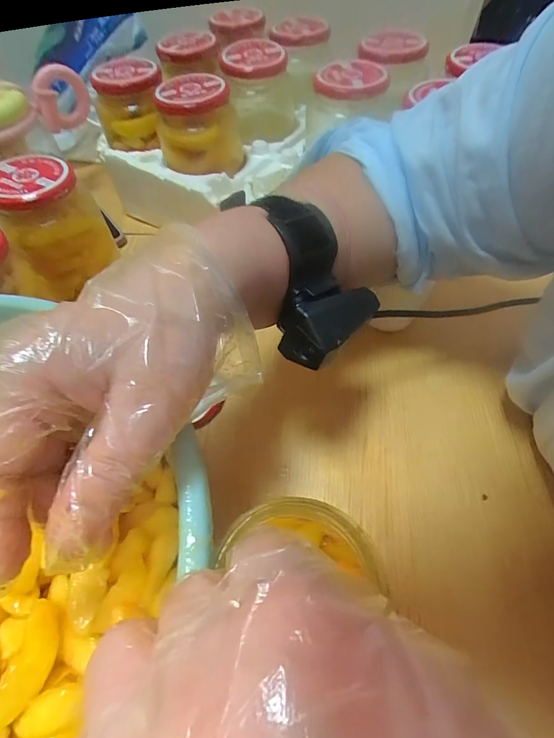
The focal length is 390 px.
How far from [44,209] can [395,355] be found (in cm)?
31.5

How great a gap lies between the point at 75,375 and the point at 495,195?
22.6 centimetres

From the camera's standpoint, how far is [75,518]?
128 mm

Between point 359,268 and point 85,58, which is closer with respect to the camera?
point 359,268

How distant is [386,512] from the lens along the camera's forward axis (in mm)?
279

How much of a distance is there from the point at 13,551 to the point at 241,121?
0.446 meters

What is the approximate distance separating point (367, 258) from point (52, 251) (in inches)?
10.34

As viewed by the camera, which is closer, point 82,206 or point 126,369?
point 126,369

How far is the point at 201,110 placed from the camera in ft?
1.173

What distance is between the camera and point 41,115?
454 millimetres

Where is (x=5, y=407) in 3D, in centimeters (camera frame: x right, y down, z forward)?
(-8.9, 1.3, 12.8)

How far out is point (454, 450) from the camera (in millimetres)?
299

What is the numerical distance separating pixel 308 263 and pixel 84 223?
0.239 meters

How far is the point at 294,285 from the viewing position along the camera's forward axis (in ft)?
0.726

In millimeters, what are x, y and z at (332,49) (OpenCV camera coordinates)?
(66, -377, 462)

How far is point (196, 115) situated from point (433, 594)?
0.433 meters

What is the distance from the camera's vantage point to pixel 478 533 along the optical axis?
10.56 inches

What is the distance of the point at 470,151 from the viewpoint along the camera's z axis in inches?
8.52

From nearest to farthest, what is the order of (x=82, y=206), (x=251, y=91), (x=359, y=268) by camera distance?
(x=359, y=268) → (x=82, y=206) → (x=251, y=91)

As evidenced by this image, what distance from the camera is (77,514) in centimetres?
12.9

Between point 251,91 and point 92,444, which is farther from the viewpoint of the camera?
point 251,91

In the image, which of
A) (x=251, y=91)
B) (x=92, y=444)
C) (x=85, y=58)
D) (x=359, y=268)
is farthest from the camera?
(x=85, y=58)

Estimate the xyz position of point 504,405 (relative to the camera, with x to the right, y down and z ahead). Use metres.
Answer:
(0.191, 0.031, 0.327)
